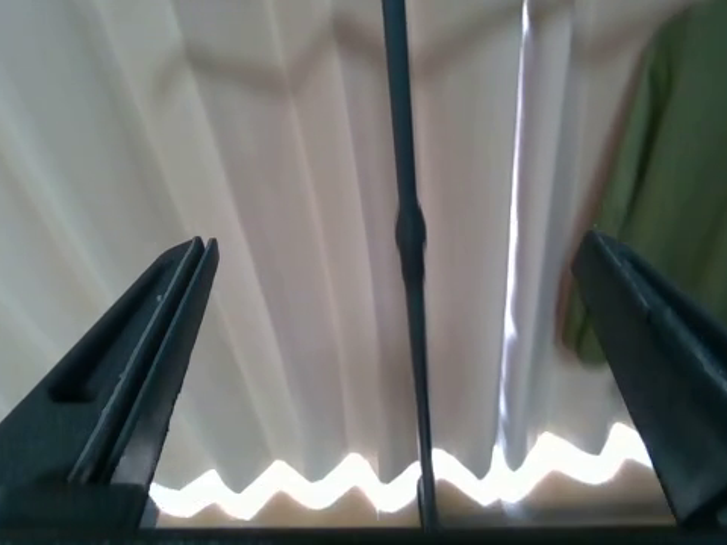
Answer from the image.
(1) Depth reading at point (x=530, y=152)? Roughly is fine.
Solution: 62cm.
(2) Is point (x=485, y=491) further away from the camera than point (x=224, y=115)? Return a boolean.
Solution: True
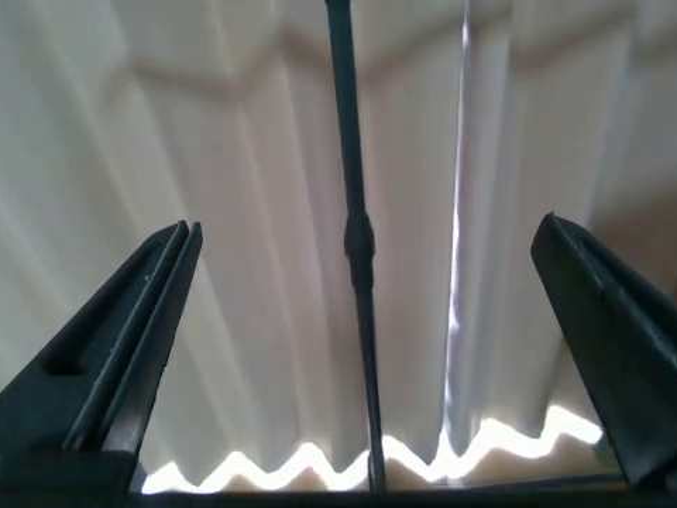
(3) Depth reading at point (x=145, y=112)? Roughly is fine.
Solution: 54cm.
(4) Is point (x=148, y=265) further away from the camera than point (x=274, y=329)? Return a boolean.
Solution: False
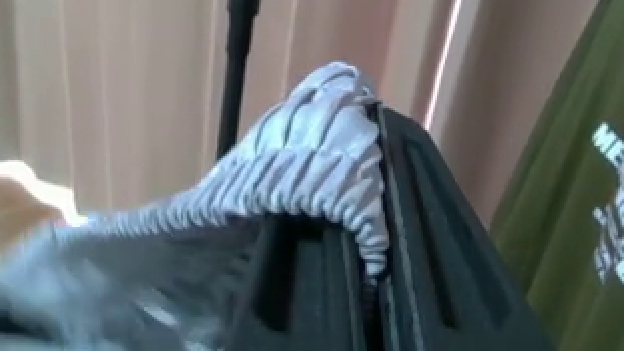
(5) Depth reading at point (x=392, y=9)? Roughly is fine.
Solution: 68cm.
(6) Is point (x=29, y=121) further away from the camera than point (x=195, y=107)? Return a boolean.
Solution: True
